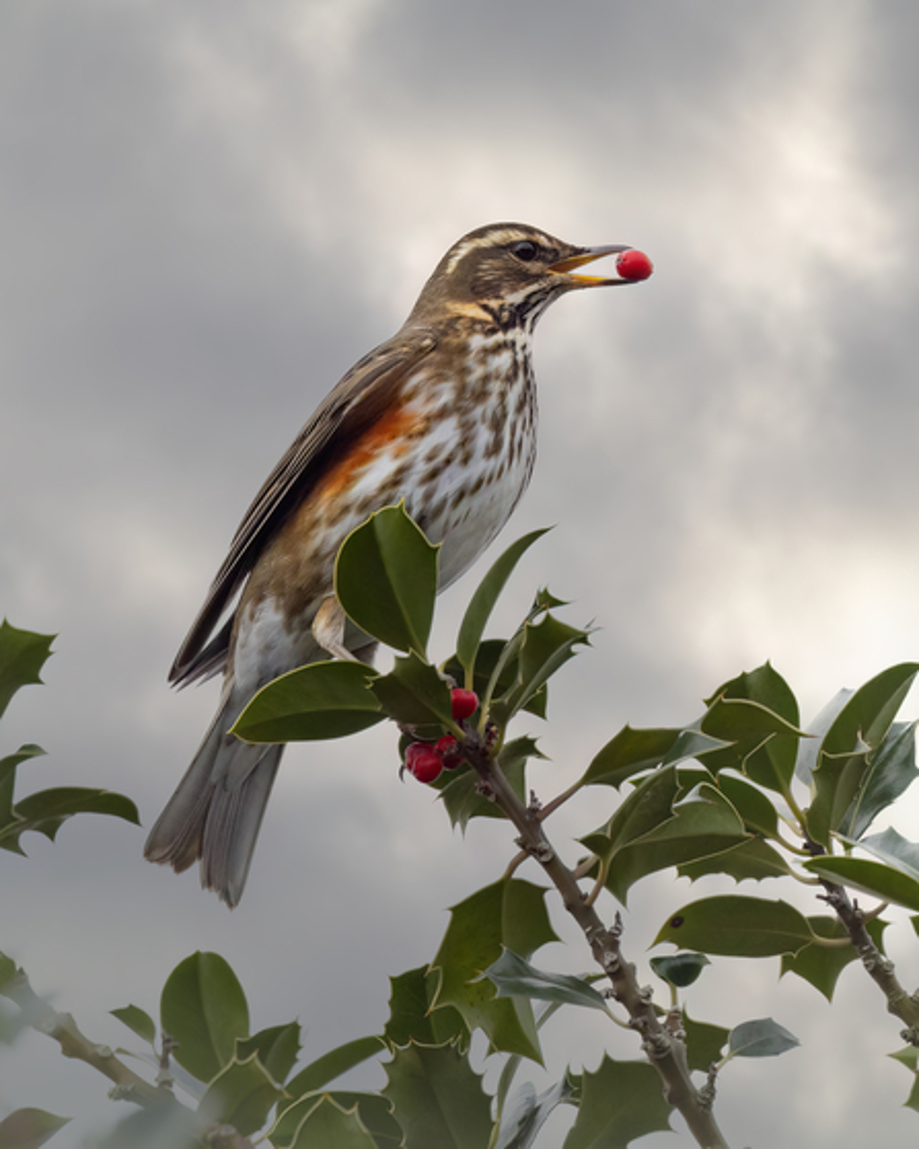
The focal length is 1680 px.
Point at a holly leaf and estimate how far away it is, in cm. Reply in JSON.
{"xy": [482, 948], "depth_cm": 44.0}
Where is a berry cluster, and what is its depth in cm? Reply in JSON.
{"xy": [443, 747], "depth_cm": 45.5}
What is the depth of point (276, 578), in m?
0.652
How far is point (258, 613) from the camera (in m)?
0.657
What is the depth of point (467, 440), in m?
0.648
